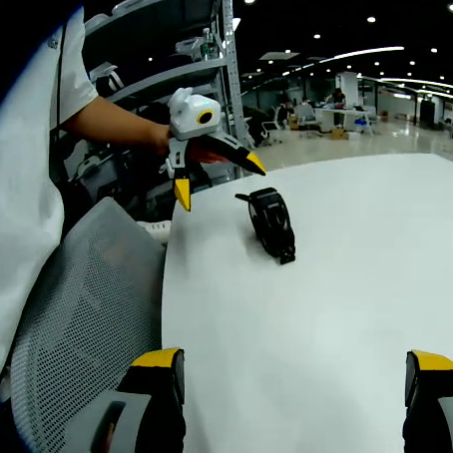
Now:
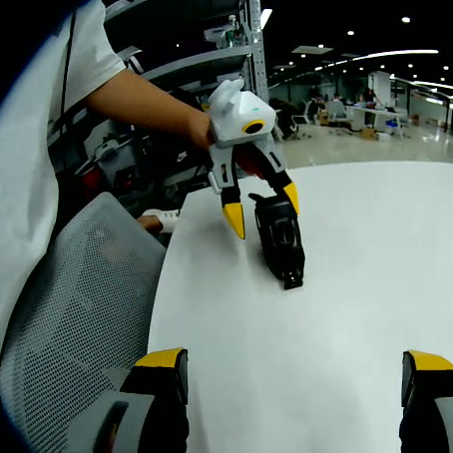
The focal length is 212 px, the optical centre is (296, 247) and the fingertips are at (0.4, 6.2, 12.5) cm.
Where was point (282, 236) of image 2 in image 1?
[275, 218]
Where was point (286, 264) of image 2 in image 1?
[280, 244]
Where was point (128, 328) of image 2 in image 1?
[134, 325]
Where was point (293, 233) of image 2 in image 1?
[284, 216]
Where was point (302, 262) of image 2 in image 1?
[293, 241]
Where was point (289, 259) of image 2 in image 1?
[282, 239]
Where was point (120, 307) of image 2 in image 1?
[126, 305]
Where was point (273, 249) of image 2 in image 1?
[268, 231]
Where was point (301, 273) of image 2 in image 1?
[293, 250]
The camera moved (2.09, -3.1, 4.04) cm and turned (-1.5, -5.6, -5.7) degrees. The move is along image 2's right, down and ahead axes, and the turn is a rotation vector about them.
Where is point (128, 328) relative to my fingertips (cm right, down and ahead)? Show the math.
In image 1: (134, 325)
Lens distortion: too large to triangulate
Depth by eye ≈ 20.2 cm
Right of the camera ≈ -22.6 cm
Down from the camera ≈ 11.0 cm
From the fingertips = (right, down, depth) - fingertips = (-22.6, 11.0, 20.2) - (0.4, 6.2, 12.5) = (-23.0, 4.8, 7.7) cm
Would closing now pinch that exact spot? no
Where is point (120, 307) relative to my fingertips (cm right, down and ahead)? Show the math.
In image 1: (126, 305)
Lens distortion: too large to triangulate
Depth by eye ≈ 20.3 cm
Right of the camera ≈ -23.7 cm
Down from the camera ≈ 8.2 cm
From the fingertips = (right, down, depth) - fingertips = (-23.7, 8.2, 20.3) - (0.4, 6.2, 12.5) = (-24.1, 2.0, 7.8) cm
Would closing now pinch that exact spot? no
